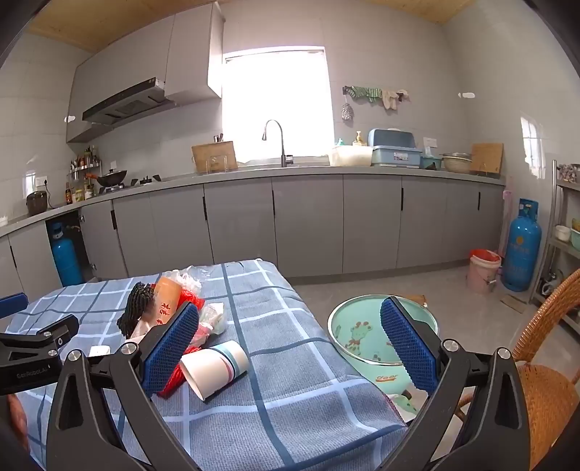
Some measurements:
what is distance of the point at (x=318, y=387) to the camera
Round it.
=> 25 centimeters
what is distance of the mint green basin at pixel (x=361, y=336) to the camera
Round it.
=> 49 centimeters
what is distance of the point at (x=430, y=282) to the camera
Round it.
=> 134 centimeters
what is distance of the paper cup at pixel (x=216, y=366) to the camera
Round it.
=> 24 centimeters
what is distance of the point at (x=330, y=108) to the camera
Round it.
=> 164 centimeters
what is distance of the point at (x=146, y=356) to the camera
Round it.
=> 6 centimeters
